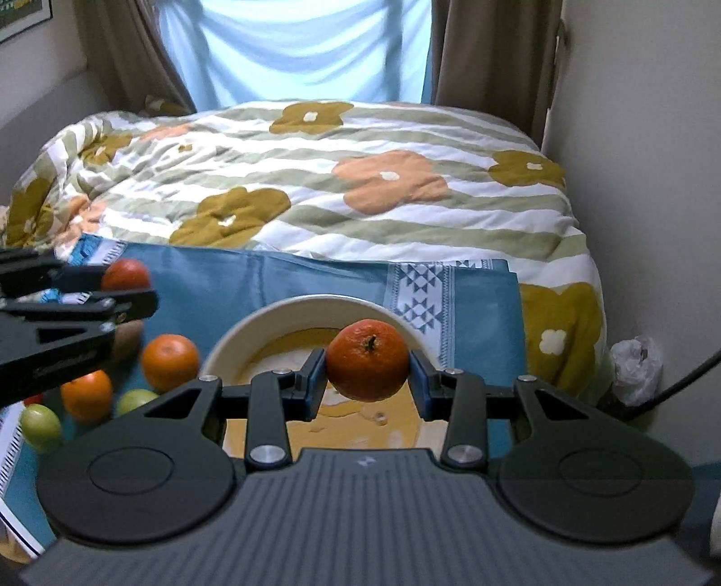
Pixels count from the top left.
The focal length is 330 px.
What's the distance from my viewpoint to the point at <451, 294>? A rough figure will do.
Roughly 0.35 m
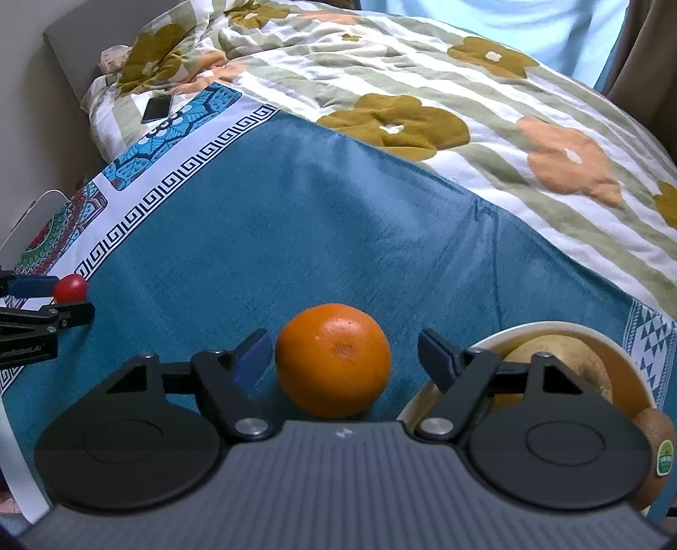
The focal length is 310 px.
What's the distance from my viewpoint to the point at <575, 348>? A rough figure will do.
Roughly 0.12 m
